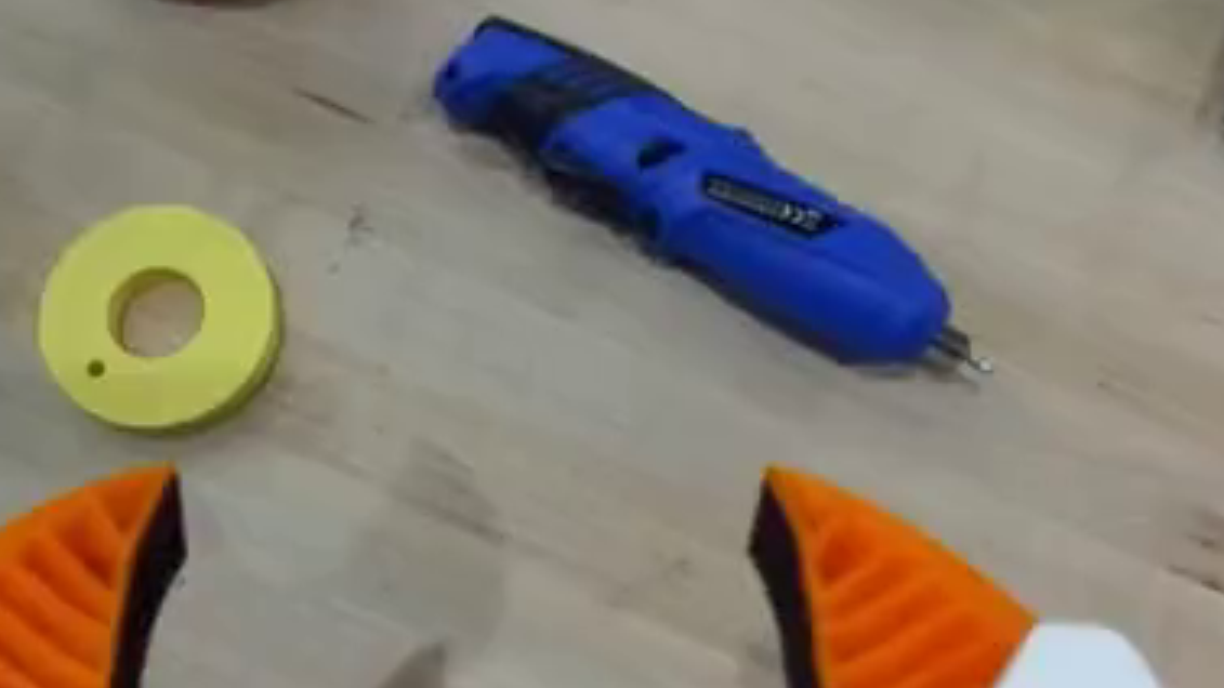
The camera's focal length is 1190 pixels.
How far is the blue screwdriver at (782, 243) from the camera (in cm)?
44.9
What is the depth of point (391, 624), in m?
0.430
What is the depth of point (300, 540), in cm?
44.0
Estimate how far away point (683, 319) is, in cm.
45.7
